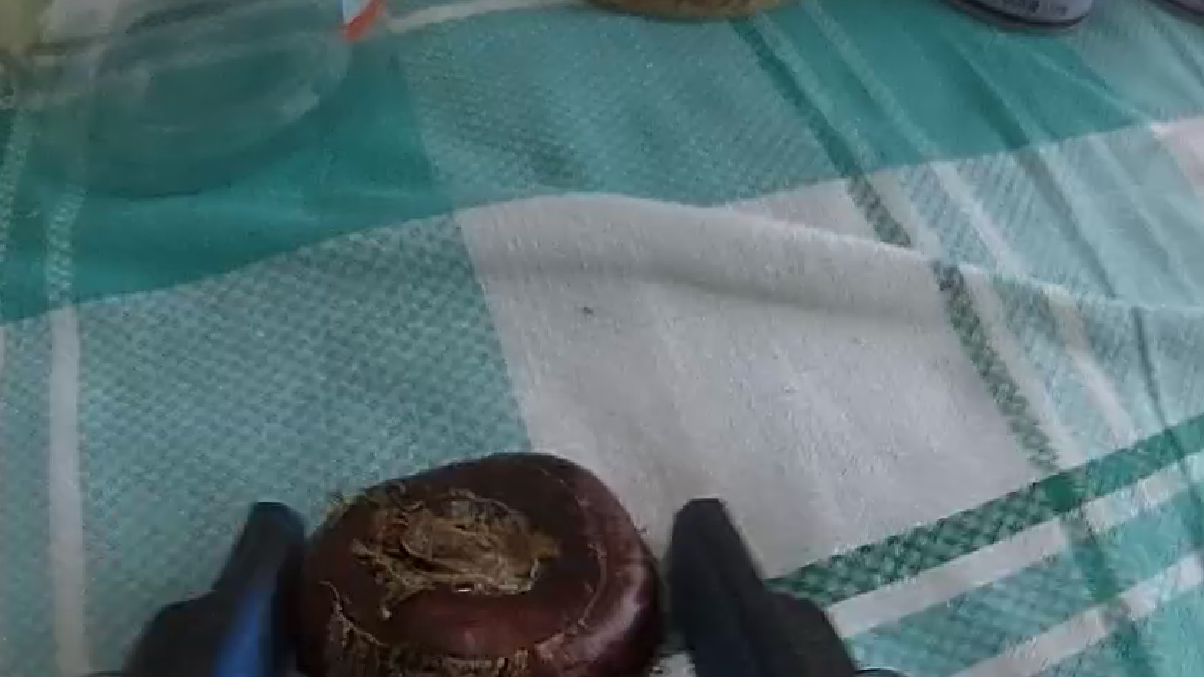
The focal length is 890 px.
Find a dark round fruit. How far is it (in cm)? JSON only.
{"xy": [475, 603], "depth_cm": 9.6}
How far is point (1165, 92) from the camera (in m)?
0.181
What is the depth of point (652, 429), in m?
0.133
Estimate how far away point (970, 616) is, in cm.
11.0
